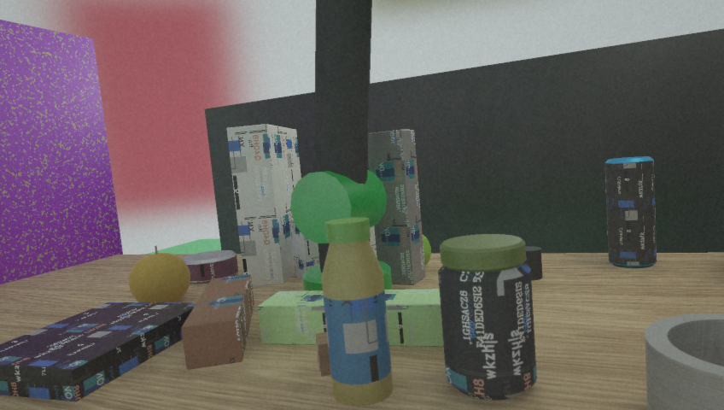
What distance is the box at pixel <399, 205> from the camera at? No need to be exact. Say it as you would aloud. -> six hundred millimetres
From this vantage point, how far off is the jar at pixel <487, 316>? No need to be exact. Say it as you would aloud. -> three hundred four millimetres
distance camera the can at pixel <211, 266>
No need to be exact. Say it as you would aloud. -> seven hundred fourteen millimetres
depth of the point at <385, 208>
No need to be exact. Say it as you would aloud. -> five hundred eighty-nine millimetres
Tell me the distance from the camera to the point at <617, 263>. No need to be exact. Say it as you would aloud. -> six hundred two millimetres
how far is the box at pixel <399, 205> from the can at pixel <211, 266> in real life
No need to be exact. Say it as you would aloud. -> three hundred five millimetres
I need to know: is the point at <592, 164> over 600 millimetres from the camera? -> yes
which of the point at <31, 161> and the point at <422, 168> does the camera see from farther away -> the point at <422, 168>
